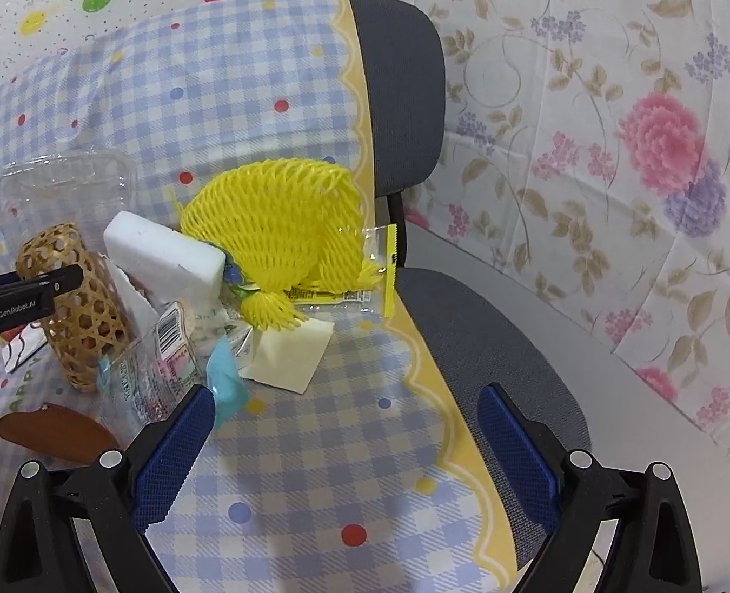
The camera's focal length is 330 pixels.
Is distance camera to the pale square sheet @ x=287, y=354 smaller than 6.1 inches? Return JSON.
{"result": false}

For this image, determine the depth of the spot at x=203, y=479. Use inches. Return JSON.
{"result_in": 7.2}

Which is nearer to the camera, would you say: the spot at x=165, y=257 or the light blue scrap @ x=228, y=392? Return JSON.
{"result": "light blue scrap @ x=228, y=392"}

